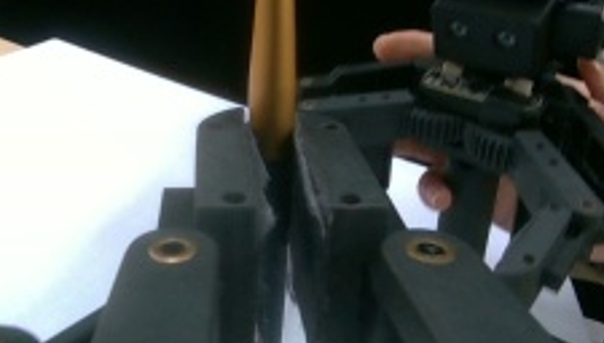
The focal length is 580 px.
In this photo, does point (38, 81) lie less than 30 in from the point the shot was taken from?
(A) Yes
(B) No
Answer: (A)
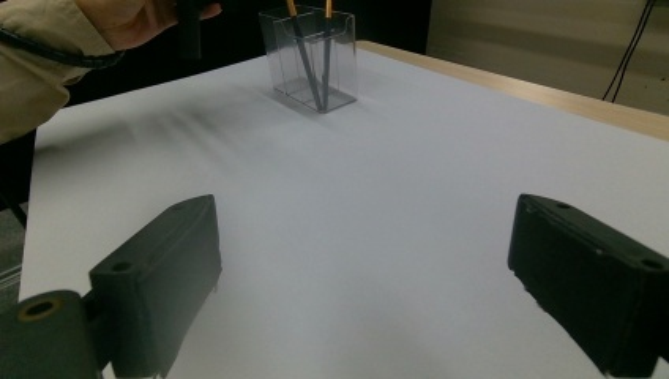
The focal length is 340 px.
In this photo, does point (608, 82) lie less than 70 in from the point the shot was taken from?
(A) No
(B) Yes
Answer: (B)
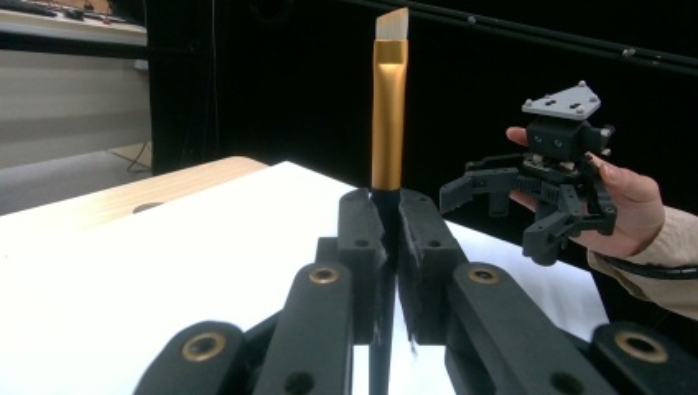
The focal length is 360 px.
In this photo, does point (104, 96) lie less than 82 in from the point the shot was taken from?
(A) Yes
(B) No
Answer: (A)
